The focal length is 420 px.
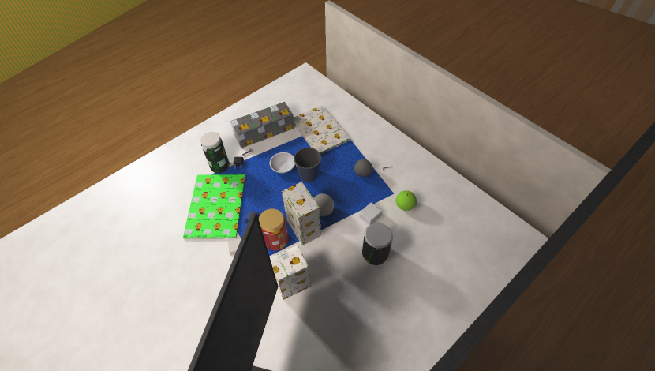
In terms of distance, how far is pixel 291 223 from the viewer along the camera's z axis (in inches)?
46.45

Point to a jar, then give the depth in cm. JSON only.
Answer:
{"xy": [215, 151], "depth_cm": 124.8}

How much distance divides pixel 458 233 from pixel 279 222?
0.513m

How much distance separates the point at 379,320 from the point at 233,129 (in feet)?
2.466

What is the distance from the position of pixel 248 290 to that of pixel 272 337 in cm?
35.5

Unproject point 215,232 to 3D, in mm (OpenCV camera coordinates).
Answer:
(-322, 135, 1199)

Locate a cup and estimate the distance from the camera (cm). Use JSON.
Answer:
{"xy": [308, 161], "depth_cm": 131.7}

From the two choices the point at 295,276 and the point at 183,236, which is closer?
the point at 295,276

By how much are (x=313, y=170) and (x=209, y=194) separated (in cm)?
32.9

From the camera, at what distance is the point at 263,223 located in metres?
1.086

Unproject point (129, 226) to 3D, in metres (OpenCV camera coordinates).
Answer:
(-0.586, 0.120, 1.226)

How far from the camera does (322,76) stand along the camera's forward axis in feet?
5.240

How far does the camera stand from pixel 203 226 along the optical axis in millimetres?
1210

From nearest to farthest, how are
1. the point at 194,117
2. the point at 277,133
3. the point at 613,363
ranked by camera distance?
the point at 277,133, the point at 613,363, the point at 194,117

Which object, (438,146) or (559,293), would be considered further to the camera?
(559,293)

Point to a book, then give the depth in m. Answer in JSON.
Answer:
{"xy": [215, 207], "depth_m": 1.249}

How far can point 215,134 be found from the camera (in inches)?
49.24

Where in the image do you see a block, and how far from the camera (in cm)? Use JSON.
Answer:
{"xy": [370, 214], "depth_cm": 120.1}

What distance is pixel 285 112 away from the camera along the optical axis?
4.572 feet

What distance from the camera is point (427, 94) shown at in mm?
1400

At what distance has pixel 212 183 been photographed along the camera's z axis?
1.300 m
